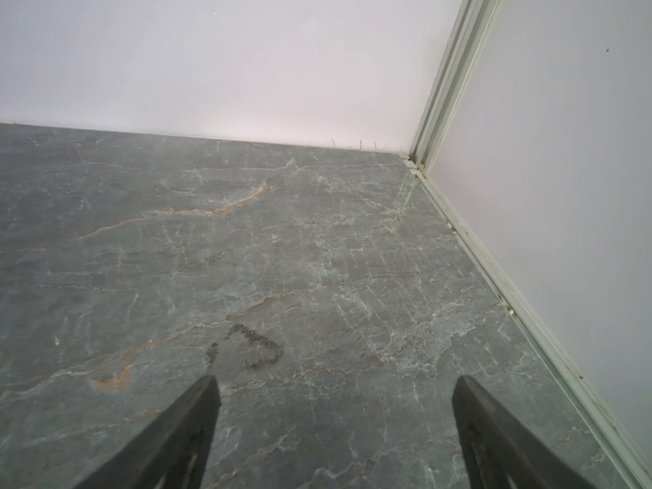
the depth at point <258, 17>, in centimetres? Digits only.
33.8
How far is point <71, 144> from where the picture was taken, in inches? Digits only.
12.8
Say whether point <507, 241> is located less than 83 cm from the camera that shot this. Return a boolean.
True
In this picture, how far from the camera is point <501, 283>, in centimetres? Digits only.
31.3
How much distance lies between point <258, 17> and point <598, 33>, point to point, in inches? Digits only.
14.2
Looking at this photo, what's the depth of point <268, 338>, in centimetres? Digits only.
20.2
